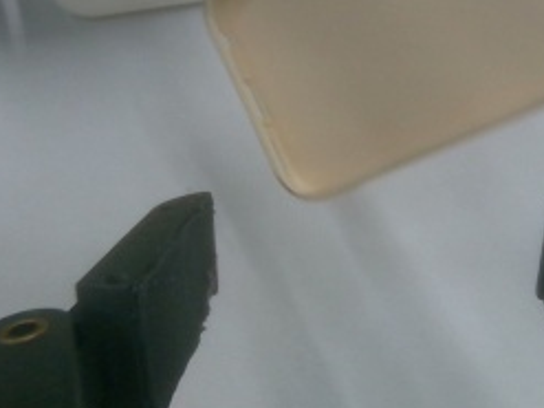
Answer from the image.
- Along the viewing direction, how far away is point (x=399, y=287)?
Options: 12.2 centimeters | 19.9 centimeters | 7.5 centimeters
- 19.9 centimeters
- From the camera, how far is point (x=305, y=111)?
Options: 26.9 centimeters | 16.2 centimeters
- 16.2 centimeters
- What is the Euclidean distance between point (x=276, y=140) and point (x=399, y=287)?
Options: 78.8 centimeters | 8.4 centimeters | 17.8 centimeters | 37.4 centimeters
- 8.4 centimeters
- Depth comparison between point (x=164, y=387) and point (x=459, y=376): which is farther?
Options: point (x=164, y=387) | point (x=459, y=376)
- point (x=459, y=376)
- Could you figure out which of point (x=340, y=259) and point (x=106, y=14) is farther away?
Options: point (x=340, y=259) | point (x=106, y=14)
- point (x=106, y=14)
